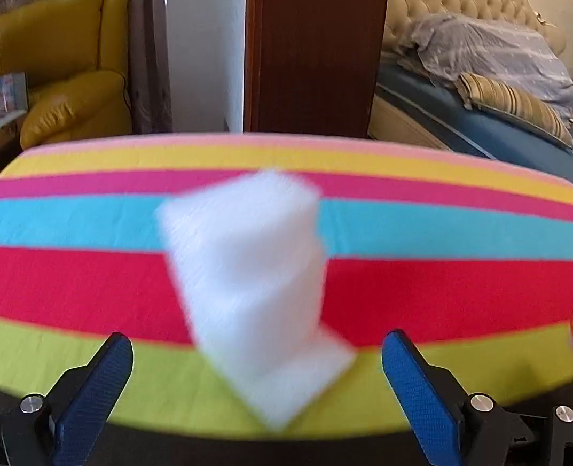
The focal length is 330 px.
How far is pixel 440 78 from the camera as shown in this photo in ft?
4.171

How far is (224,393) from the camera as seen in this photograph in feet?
0.432

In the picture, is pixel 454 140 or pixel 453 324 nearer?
pixel 453 324

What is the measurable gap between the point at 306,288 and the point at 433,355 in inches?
3.56

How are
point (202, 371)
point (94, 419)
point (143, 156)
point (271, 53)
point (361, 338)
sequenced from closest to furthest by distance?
point (94, 419) < point (202, 371) < point (361, 338) < point (143, 156) < point (271, 53)

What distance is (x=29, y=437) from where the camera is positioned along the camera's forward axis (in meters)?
0.046

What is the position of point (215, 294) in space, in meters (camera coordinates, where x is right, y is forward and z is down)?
(-0.022, 0.099, 0.019)

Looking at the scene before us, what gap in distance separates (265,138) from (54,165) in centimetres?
22.8

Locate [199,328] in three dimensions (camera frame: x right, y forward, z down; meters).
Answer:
(-0.033, 0.120, 0.037)

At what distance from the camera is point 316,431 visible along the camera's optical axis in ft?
0.398

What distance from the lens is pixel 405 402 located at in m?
0.089

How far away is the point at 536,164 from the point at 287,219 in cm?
108.7

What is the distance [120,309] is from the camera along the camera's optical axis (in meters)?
0.160

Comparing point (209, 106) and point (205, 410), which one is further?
point (209, 106)

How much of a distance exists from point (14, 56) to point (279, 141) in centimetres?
139.2

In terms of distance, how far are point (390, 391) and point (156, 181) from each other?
0.231 metres

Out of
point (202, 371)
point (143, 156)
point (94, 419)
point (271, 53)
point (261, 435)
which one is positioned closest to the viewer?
point (94, 419)

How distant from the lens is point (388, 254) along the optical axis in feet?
0.688

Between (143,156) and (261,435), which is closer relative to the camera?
(261,435)

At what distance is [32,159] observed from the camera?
29.3cm

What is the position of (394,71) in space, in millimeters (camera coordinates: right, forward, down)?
(563, 1481, -823)

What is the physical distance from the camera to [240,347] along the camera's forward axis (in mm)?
115

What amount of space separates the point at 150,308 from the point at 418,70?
168.0 cm
